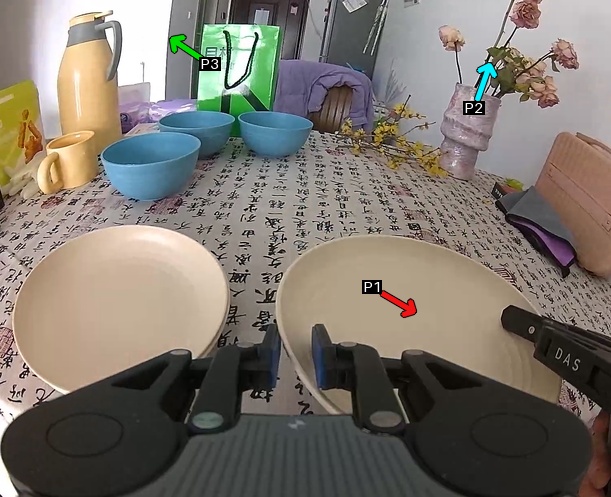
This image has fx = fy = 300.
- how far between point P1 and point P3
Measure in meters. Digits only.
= 3.14
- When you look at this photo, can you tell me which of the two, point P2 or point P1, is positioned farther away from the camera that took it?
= point P2
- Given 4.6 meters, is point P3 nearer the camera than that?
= Yes.
